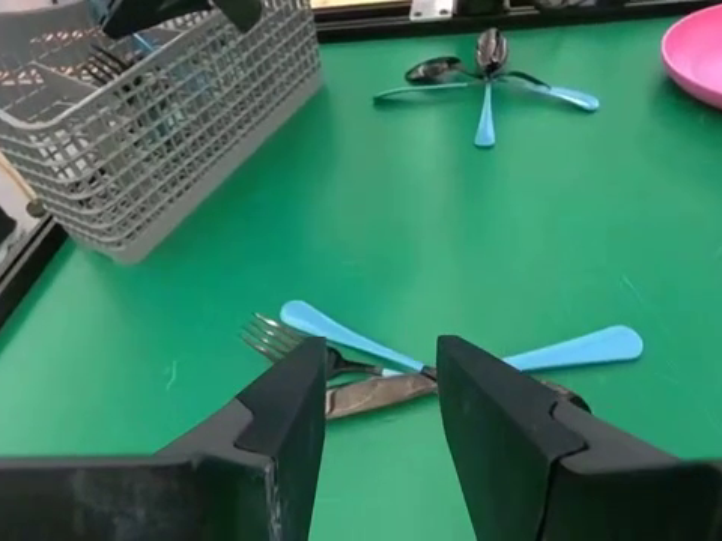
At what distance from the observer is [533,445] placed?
65mm

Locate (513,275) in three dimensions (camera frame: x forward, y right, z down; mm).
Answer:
(338, 105, 4)

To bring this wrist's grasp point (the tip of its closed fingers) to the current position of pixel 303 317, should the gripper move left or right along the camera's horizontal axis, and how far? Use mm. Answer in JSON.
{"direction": "left", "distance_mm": 47}

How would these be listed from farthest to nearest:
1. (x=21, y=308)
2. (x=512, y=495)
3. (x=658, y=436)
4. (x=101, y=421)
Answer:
(x=21, y=308) → (x=101, y=421) → (x=658, y=436) → (x=512, y=495)

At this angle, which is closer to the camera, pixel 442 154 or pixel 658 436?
pixel 658 436

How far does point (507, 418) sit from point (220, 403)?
0.863 feet

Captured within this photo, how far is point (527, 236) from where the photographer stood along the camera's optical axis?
0.359 meters

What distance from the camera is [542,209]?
1.231 ft

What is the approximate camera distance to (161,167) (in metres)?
0.384

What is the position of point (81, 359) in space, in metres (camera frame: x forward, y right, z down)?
(0.338, -0.199, 0.064)

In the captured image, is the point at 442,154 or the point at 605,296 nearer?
the point at 605,296

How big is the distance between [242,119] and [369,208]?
0.153 meters

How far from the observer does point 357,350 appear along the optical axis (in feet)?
1.032

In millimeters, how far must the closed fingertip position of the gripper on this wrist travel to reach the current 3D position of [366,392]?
184

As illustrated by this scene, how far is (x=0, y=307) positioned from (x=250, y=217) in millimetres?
209

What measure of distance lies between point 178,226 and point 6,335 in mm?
155

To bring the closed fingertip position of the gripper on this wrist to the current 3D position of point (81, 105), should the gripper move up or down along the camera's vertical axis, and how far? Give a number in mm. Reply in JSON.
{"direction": "up", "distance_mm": 127}

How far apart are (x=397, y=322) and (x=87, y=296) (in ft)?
0.812

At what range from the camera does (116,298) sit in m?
0.373

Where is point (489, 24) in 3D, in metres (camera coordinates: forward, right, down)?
(0.575, 0.150, -0.288)

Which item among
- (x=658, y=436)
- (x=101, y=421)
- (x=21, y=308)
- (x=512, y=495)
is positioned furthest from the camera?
(x=21, y=308)

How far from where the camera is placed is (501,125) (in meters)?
0.451

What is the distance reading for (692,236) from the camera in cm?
33.9

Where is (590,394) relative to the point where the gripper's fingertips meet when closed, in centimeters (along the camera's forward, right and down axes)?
(16.7, 12.2, 5.0)

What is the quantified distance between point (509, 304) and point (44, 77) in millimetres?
377

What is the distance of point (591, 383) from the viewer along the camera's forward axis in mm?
280
